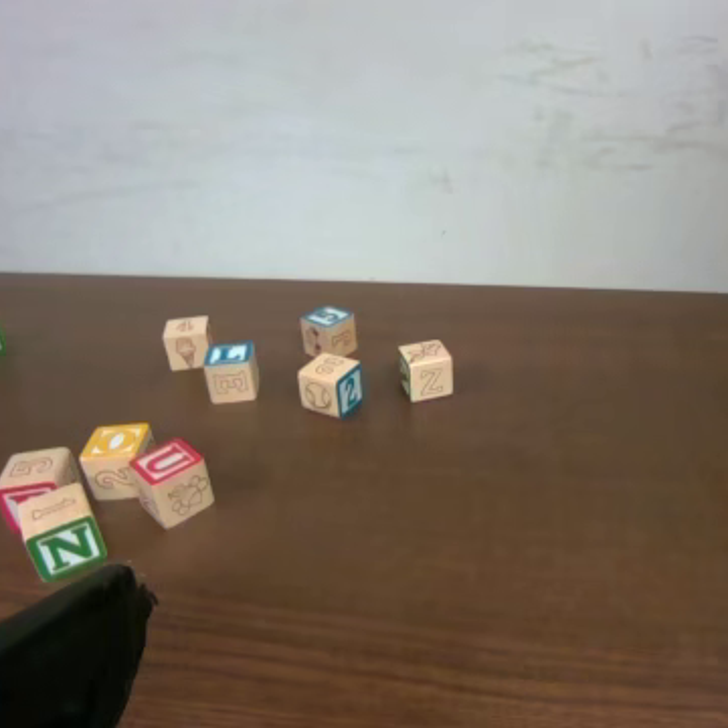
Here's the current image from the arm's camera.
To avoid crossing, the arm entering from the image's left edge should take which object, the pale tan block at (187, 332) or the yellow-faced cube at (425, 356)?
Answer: the pale tan block
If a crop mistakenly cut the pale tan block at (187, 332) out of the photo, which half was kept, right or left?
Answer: right
